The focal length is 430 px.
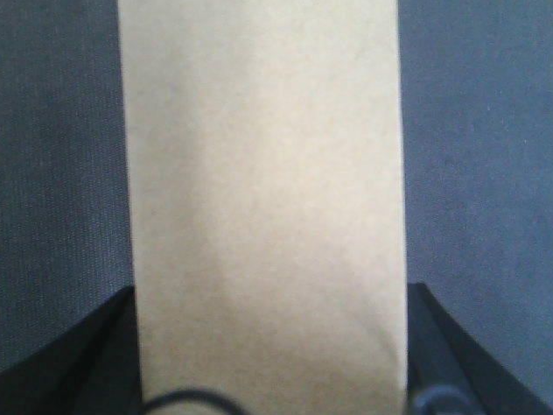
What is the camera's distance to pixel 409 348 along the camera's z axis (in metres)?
0.082

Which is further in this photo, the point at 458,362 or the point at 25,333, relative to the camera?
the point at 25,333

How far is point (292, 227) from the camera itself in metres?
0.078

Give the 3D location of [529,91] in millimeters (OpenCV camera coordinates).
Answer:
(185, -85, 320)

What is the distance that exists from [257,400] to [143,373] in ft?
0.068

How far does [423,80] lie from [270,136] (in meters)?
0.261

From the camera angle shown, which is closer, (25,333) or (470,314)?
(25,333)

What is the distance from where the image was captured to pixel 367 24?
0.259 feet

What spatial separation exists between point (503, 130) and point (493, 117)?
0.012 m

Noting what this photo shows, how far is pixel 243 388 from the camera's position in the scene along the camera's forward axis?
7.7 cm

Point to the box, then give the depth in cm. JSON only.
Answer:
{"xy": [260, 191], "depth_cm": 7.7}

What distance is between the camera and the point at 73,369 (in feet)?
0.229

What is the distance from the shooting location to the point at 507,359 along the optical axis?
0.335 m

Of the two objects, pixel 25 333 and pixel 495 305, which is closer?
pixel 25 333

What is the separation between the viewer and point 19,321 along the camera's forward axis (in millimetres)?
221

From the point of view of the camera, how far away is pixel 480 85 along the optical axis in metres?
0.315

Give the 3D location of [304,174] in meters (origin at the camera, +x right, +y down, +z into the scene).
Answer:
(0.005, -0.006, 0.078)

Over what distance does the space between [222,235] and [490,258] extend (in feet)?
0.932
